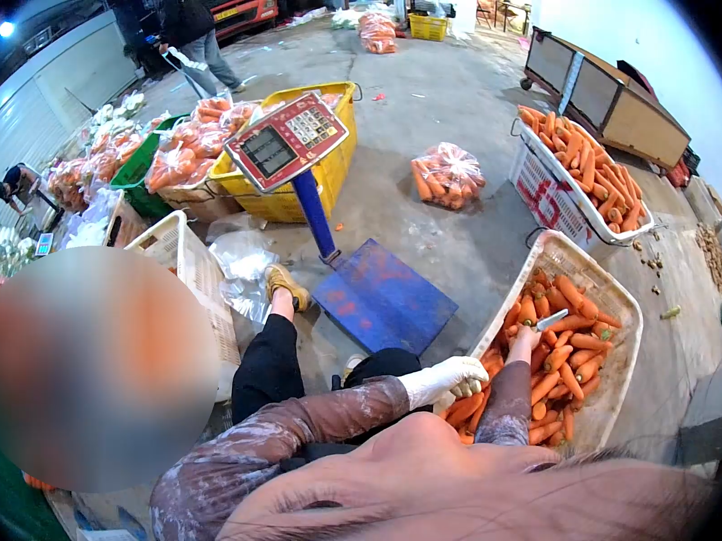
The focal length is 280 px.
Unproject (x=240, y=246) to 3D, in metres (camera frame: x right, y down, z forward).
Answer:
(-0.488, -0.102, 1.050)

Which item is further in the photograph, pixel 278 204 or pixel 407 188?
pixel 407 188

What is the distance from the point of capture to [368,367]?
48.2 centimetres

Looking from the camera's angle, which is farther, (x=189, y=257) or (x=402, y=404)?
(x=189, y=257)

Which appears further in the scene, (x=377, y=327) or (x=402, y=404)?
(x=377, y=327)

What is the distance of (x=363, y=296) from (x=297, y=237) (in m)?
0.47

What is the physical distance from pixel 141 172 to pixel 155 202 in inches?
16.14

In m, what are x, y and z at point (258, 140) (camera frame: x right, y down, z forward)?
(-0.202, -0.263, 0.485)

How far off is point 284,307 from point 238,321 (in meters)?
0.25

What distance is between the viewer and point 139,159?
125.3 cm

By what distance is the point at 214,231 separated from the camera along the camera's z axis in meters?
1.10

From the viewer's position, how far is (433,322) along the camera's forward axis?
33.59 inches

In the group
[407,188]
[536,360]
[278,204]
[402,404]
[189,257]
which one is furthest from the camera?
[407,188]

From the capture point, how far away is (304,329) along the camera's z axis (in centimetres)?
93.2

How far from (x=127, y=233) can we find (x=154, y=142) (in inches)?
27.99

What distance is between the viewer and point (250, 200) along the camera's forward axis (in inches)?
39.25

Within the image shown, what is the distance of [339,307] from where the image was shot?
876mm

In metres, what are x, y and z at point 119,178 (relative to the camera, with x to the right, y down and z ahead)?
(-1.493, -0.596, 1.167)

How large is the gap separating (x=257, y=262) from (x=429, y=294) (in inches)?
25.71

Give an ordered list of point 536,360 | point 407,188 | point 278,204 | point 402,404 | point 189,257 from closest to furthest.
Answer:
point 402,404 → point 536,360 → point 189,257 → point 278,204 → point 407,188

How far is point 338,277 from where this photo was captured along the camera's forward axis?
3.063ft

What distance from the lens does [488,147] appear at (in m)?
1.31

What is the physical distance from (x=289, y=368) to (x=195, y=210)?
95.7 cm
